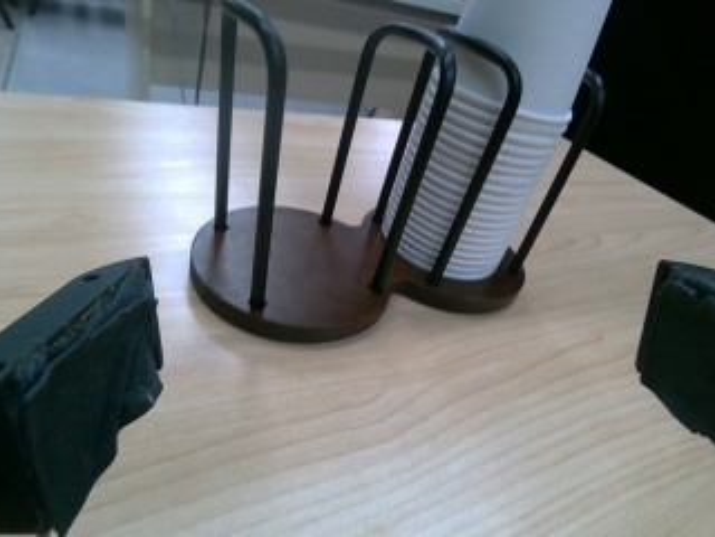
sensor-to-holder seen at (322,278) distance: 25 cm
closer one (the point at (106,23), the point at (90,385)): The point at (90,385)
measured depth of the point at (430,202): 26 cm
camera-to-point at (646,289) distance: 36 cm
